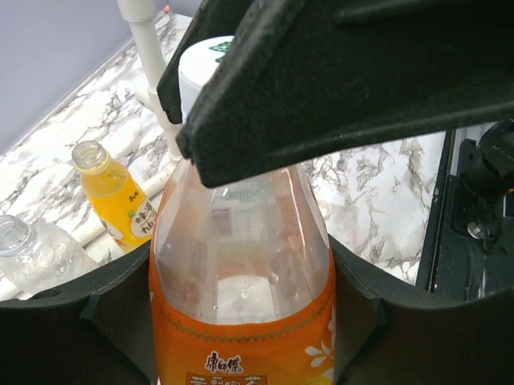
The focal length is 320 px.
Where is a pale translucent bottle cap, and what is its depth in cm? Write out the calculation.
Location: (17, 233)
Endpoints: (17, 218), (17, 250)
Size in the image = 250 - 218 = 32 px
True size: about 2.7 cm
Distance from the camera = focal length * true size / size in the image = 320 * 2.7 / 32 = 27.0 cm
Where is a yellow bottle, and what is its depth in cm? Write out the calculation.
Location: (125, 212)
Endpoints: (92, 206), (132, 179)
Size in the image = sqrt((132 - 92)^2 + (206 - 179)^2) = 48 px
True size: about 4.8 cm
Distance from the camera = focal length * true size / size in the image = 320 * 4.8 / 48 = 32.0 cm
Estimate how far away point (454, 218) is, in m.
0.489
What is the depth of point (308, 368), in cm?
9.7
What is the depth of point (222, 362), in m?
0.092
